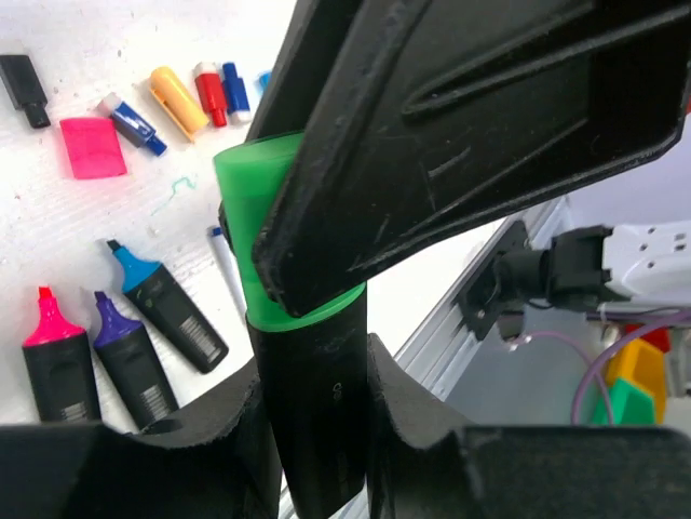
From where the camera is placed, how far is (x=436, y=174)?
0.066 meters

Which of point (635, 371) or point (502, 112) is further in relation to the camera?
point (635, 371)

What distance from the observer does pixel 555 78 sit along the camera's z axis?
0.065 meters

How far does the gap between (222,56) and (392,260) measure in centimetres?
28.0

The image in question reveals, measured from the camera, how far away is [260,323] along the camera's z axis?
0.265 ft

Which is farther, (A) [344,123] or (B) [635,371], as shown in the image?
(B) [635,371]

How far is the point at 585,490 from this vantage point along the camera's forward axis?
0.031 metres

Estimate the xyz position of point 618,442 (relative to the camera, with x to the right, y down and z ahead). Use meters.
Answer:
(0.021, 0.014, 0.033)

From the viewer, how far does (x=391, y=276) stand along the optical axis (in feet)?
1.346

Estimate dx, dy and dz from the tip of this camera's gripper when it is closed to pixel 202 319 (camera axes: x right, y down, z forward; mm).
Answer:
(-86, 11, 115)

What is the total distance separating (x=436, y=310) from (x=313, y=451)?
1.232 ft

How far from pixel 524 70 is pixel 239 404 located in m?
0.076

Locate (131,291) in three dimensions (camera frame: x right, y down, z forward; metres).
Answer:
(-0.123, 0.016, 0.233)

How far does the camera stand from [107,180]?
0.238 meters

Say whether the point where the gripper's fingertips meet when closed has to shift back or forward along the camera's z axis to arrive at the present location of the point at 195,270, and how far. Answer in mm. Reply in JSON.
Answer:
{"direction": "forward", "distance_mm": 125}

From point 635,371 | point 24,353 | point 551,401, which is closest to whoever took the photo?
point 24,353

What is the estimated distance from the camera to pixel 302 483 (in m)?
0.104

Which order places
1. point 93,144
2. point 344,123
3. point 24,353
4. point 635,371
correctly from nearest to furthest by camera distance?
point 344,123
point 24,353
point 93,144
point 635,371

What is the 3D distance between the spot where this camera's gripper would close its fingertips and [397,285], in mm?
274

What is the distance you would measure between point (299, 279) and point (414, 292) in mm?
375

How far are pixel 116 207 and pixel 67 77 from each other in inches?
2.86

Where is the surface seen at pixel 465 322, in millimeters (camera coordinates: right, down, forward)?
(133, 70, 494)

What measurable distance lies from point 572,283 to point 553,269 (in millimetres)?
29

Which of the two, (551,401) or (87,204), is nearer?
(87,204)

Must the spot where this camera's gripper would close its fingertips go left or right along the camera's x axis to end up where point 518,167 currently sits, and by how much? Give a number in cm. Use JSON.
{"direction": "right", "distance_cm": 3.6}

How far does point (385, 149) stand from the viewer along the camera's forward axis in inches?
2.43

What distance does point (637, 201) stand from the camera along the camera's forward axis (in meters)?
0.681
